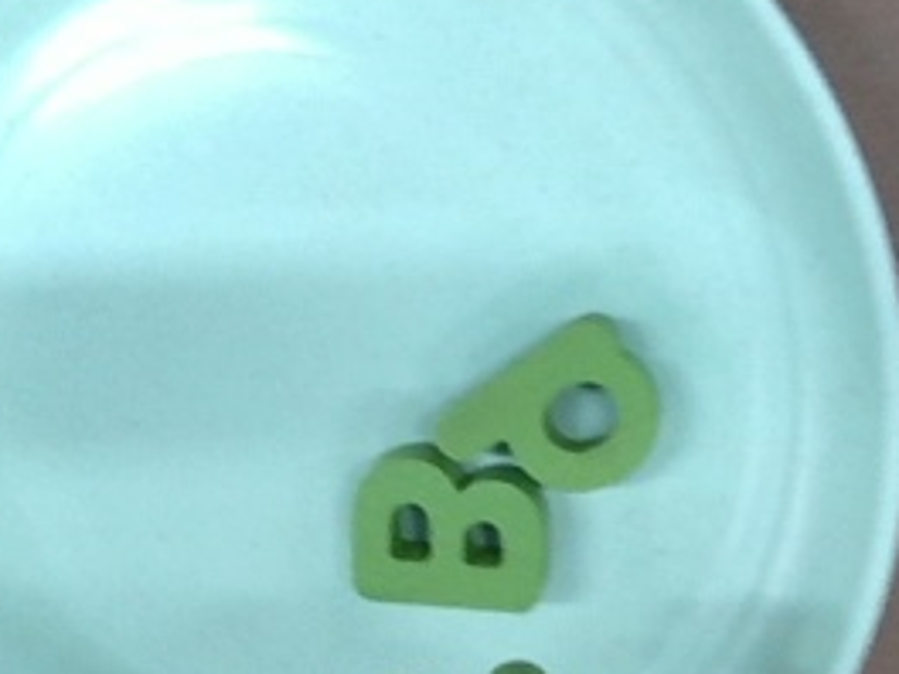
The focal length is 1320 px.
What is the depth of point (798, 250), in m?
0.192
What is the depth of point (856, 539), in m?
0.189
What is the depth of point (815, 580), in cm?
19.6
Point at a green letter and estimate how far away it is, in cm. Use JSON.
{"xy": [505, 413], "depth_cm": 20.4}
